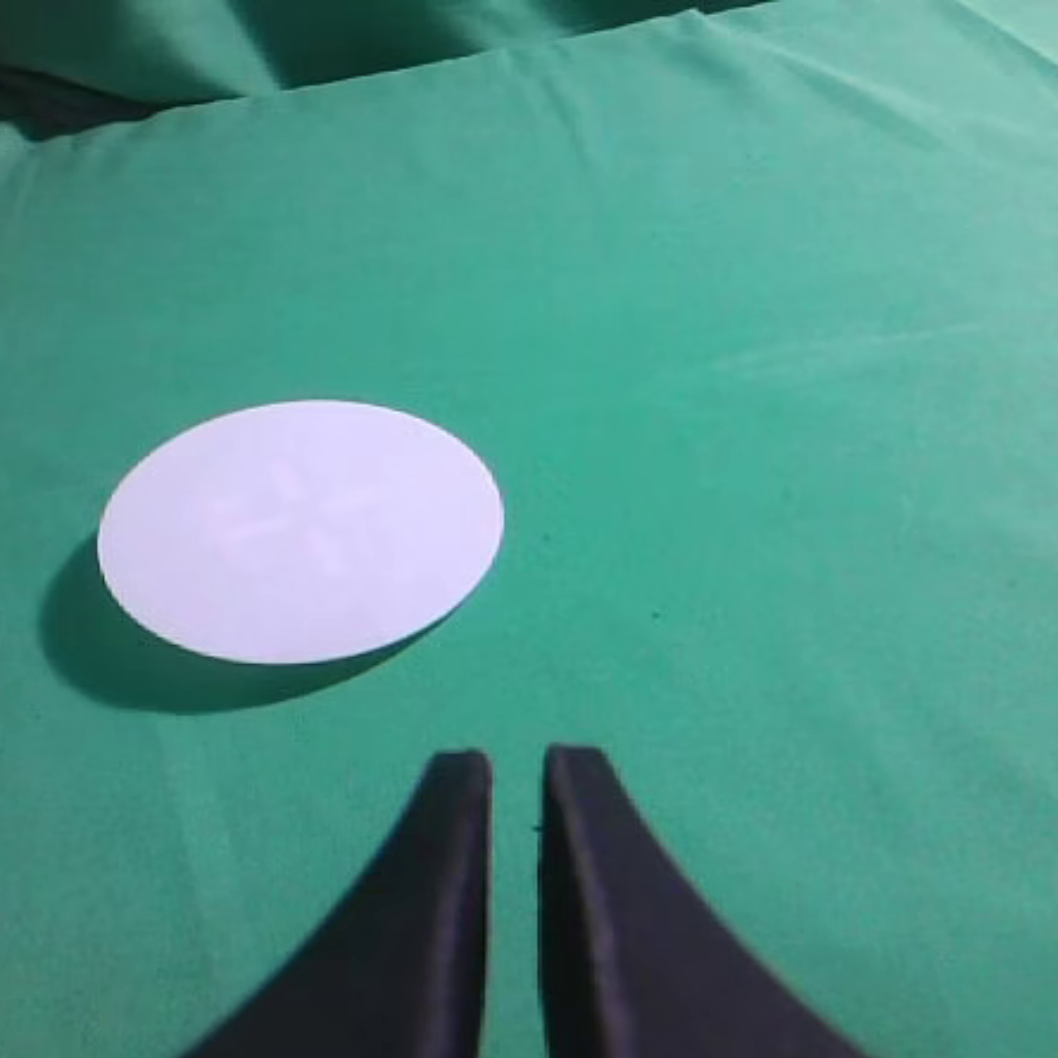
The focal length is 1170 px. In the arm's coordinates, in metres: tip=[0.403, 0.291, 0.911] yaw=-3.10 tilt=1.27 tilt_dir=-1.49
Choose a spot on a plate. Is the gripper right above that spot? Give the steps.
Plate: pixel (303, 531)
Where the gripper would land: below the picture
Error right in the picture ≈ -0.076 m
Error up in the picture ≈ 0.194 m
Picture right, in the arm's axes = (cos(yaw), sin(yaw)) = (cos(-3.10), sin(-3.10)) = (-0.999, -0.042)
Picture up, in the arm's axes = (-sin(yaw), cos(yaw)) = (0.042, -0.999)
Move = error right × picture right + error up × picture up = -0.076 × (-0.999, -0.042) + 0.194 × (0.042, -0.999) = (0.084, -0.191) m
Target = tip + move = (0.403, 0.291) + (0.084, -0.191) = (0.487, 0.100) m
Distance to move = √(0.084² + (-0.191)²) = 0.209 m
Lined up (within 0.02 m)? 0.209 ≥ 0.02, so no
